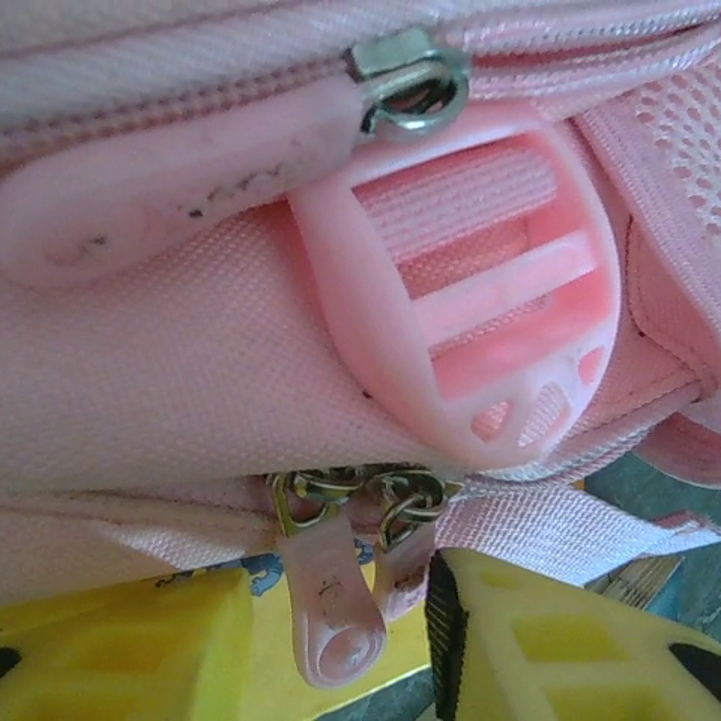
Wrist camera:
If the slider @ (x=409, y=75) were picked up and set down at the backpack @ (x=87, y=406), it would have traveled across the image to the left.
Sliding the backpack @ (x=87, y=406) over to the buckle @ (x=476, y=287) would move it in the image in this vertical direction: up.
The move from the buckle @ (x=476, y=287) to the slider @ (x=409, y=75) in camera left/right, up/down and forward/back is 0.01 m to the left, 0.02 m up and 0.01 m back.
